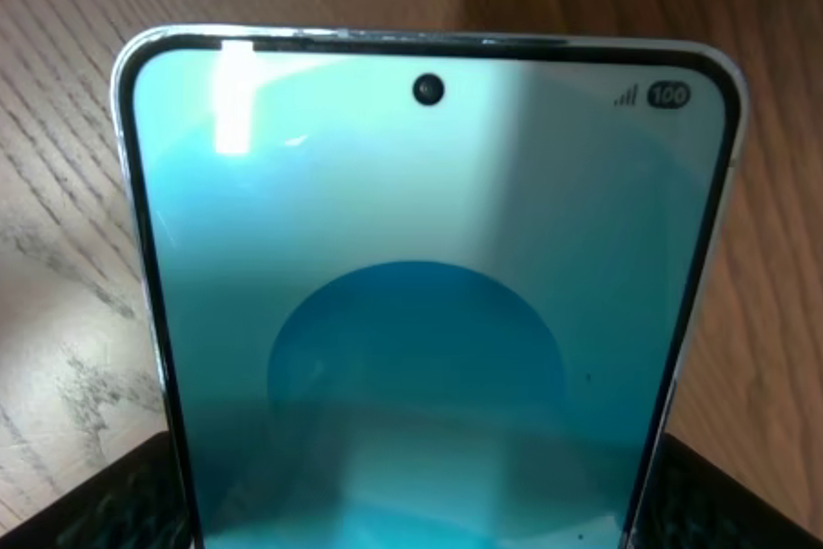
Move the jaws to point at the phone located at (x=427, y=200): how far each way?
0.4 centimeters right and 4.8 centimeters up to line up with the phone.
